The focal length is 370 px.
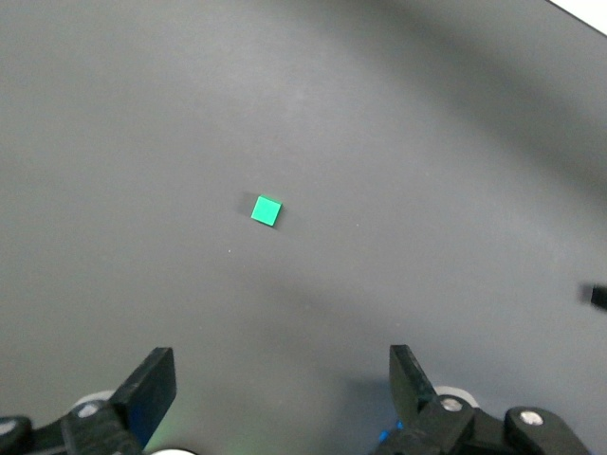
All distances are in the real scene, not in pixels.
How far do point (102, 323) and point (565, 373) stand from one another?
0.808 metres

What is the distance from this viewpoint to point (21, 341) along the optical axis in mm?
624

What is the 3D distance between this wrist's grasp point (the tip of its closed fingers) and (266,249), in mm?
444

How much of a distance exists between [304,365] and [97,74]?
575mm

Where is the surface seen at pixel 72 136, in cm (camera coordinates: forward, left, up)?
(57.2, 36.8, 14.9)

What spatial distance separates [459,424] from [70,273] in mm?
669

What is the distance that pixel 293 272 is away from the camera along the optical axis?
2.001ft

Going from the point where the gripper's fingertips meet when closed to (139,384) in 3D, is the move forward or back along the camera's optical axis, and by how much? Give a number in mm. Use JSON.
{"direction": "back", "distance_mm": 43}

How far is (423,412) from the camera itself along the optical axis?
10.5cm

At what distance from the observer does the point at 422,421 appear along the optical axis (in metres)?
0.099

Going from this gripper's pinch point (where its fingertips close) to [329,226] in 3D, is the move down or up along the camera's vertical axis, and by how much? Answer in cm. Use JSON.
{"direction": "up", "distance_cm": 7.1}

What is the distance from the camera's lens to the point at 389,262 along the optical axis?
0.608 m

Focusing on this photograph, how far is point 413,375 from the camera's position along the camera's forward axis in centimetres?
12.3

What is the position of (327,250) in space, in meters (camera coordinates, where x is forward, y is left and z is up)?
(0.604, -0.035, -0.031)

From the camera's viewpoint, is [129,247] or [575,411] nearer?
[129,247]

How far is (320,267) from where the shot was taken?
60.9 centimetres

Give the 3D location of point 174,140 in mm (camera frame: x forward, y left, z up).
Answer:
(575, 206, 143)

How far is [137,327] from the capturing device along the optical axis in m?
0.622

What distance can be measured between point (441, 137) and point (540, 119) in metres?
0.158

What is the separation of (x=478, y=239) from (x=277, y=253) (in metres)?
0.332

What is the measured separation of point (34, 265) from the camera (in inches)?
23.75

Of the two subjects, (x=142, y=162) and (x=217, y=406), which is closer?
(x=142, y=162)

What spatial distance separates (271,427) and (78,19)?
734 millimetres

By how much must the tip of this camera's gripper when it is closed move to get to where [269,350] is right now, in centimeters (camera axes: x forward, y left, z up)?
(46.6, 5.3, -14.1)

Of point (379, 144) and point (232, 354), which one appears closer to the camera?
point (379, 144)
